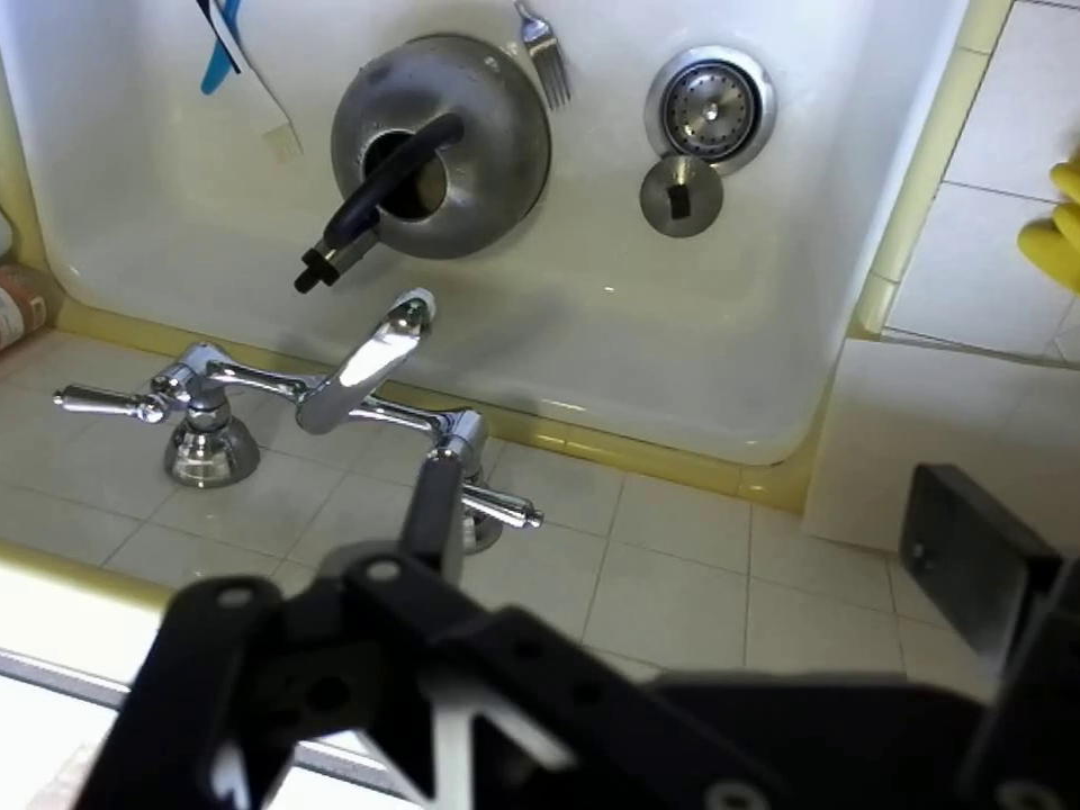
### To set a cup down as far from the drain strainer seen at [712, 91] as possible, which side of the image should it go on, right or left?
left

### Would swinging the camera right bring the drain strainer closer to the middle of the image?
yes

